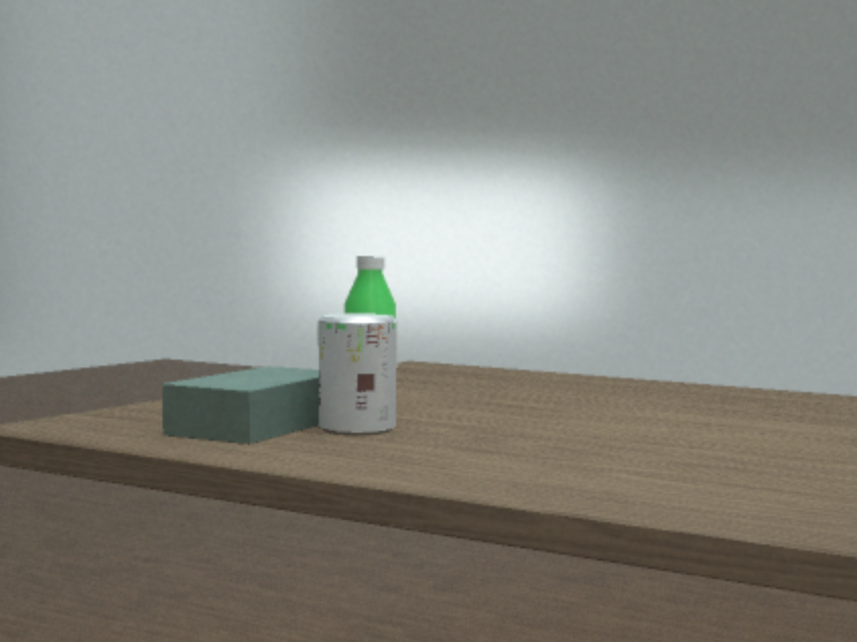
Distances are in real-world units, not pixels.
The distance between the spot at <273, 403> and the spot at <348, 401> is 68 mm.
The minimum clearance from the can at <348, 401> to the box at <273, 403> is 7 mm.
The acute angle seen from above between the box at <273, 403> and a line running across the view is 64 degrees.
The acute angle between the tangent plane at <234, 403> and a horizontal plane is 90 degrees.
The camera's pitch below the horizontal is 4 degrees.
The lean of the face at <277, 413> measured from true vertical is 0 degrees.
